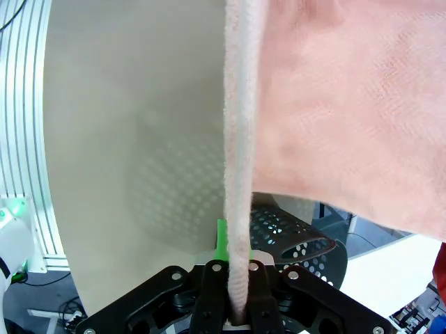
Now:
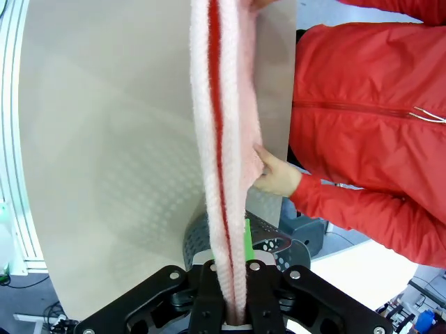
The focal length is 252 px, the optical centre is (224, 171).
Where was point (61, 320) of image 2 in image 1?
[77, 316]
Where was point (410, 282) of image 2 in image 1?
[429, 285]
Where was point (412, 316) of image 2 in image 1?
[427, 320]
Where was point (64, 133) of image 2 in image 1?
[92, 126]
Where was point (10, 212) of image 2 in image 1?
[30, 208]
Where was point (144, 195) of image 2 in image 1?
[176, 192]
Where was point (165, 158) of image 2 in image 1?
[200, 154]
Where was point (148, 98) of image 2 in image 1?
[183, 91]
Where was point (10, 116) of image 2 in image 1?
[32, 109]
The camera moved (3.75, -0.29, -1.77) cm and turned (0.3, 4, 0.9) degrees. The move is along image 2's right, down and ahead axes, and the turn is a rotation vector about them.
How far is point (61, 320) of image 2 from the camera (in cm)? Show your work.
Match in image 1: (77, 316)
Lens distortion: too large to triangulate
Depth ≈ 134.6 cm
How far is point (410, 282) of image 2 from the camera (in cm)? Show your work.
Match in image 1: (429, 285)
Lens distortion: too large to triangulate
Depth ≈ 128.8 cm
